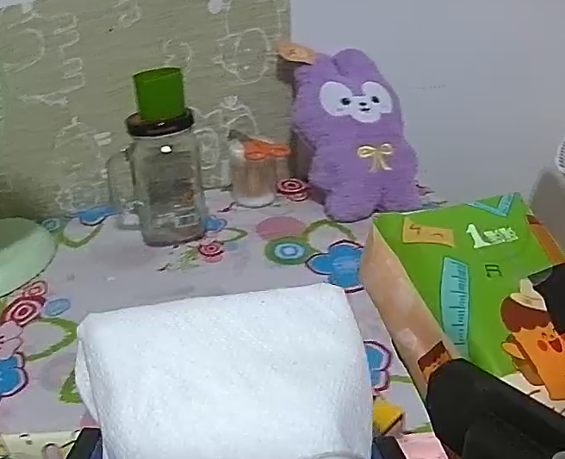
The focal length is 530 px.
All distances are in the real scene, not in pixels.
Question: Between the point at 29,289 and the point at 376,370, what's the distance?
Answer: roughly 14.0 inches

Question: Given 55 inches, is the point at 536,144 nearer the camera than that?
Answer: yes

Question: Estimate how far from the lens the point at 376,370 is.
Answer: roughly 15.5 inches

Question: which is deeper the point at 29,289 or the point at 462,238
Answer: the point at 29,289

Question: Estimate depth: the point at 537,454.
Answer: roughly 3.0 inches

